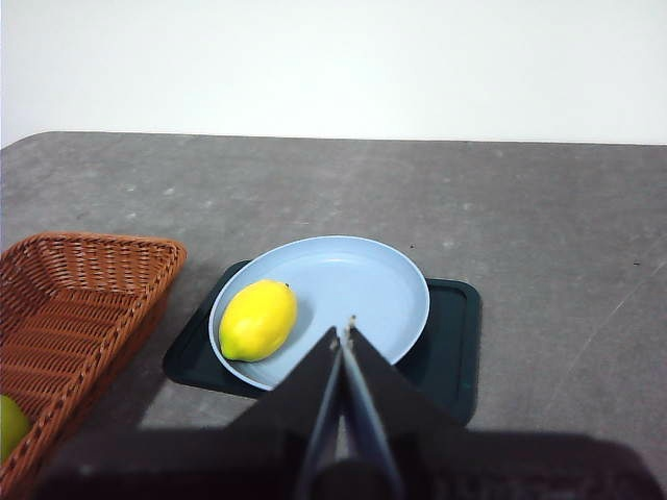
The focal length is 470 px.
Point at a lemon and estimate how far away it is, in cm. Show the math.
Position in the image: (257, 319)
Endpoints: (246, 362), (270, 280)
Apparent size = sqrt((270 - 246)**2 + (362 - 280)**2) = 85 px
True size ~ 7.1 cm
Distance from the camera = focal length * true size / apparent size = 470 * 7.1 / 85 = 39.3 cm
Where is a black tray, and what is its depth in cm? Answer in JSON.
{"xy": [454, 344], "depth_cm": 40.6}
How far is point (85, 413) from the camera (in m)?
0.370
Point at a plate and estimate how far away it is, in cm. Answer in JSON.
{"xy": [361, 281], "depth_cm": 46.9}
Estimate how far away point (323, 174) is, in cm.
69.2
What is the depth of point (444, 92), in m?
0.706
